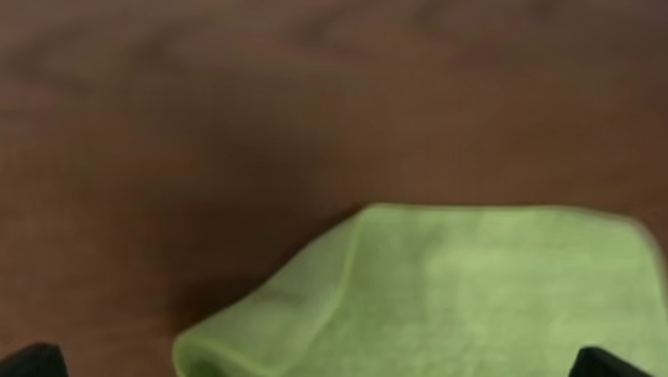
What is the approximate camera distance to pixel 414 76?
15.70 inches

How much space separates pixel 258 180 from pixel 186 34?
12.7cm

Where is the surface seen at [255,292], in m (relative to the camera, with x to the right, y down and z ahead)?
(-0.044, 0.057, 0.299)

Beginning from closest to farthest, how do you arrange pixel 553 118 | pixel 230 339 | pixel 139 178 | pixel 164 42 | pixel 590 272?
1. pixel 230 339
2. pixel 139 178
3. pixel 590 272
4. pixel 164 42
5. pixel 553 118

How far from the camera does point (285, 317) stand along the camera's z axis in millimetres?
273

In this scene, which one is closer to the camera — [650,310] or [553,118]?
[650,310]

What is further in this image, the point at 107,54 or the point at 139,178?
the point at 107,54

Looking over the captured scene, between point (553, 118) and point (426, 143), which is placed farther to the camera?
point (553, 118)

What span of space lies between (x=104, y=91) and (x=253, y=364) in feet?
0.670

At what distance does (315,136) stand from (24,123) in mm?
182

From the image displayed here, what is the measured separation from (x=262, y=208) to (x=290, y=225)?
0.066 ft

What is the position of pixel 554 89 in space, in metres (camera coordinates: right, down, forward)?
(0.167, -0.075, 0.417)

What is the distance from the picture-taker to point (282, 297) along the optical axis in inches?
11.13

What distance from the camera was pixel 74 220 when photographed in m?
0.304

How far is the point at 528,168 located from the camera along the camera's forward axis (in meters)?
0.378

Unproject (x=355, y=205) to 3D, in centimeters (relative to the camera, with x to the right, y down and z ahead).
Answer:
(1.3, 1.0, 34.1)

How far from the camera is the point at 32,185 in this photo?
1.013ft

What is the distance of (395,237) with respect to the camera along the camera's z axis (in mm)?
332

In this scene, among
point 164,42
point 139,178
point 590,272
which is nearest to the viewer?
point 139,178

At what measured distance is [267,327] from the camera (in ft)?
0.870

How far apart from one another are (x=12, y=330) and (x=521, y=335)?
0.913 feet

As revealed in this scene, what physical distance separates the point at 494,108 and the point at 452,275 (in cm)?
13.8

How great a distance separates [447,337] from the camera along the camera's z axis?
0.312 metres
